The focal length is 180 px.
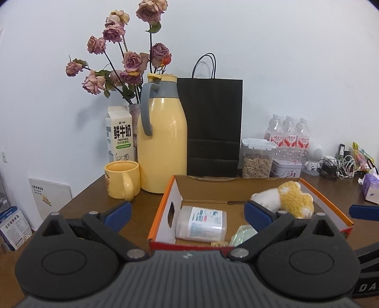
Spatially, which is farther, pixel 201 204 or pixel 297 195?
pixel 201 204

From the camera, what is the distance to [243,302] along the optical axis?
3.4cm

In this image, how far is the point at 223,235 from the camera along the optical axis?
0.870 ft

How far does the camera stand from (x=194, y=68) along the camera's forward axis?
599 millimetres

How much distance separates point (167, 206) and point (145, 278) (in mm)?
260

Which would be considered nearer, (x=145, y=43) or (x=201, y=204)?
(x=201, y=204)

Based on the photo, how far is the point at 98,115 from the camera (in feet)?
2.242

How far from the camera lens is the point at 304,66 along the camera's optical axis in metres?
0.554

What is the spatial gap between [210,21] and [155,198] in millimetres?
678

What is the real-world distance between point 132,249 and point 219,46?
2.319 ft

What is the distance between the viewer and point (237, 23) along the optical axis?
0.536 meters

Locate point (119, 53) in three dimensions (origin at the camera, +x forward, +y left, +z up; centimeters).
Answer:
(60.6, 29.0, 43.9)

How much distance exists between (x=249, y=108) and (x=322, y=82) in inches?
15.44

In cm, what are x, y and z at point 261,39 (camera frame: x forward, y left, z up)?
(54.7, -29.3, 47.8)

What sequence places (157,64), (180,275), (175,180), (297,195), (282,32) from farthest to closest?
(282,32) > (157,64) > (175,180) > (297,195) > (180,275)

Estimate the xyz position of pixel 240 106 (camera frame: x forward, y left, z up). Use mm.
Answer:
(521, -164, 161)

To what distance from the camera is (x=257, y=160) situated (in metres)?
0.547

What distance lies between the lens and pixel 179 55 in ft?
1.957

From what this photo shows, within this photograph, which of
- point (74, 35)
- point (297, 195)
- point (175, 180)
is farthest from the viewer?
point (74, 35)

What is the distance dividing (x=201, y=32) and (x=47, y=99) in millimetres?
823

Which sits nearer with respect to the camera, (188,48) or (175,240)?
(175,240)

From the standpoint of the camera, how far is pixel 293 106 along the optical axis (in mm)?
610

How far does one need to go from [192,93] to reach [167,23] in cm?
34.9
